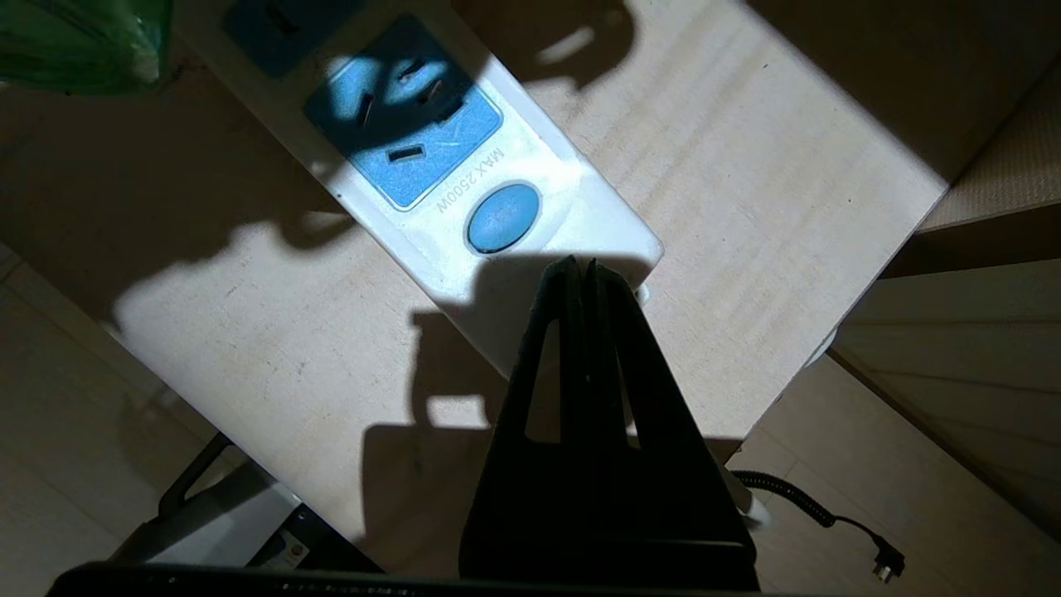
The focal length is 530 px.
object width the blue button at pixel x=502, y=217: 1.4 cm
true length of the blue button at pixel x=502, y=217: 2.2 cm
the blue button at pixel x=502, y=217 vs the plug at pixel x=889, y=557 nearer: the blue button
